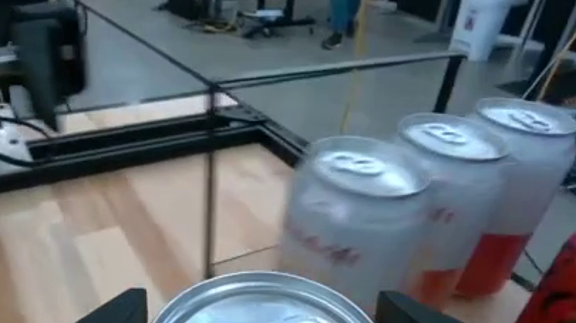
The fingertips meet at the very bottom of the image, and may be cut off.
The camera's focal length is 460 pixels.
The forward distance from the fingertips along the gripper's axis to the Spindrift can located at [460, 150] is 5.4 inches.
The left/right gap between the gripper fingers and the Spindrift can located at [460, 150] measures 4.4 inches right.
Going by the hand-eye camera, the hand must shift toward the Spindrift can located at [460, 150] up.
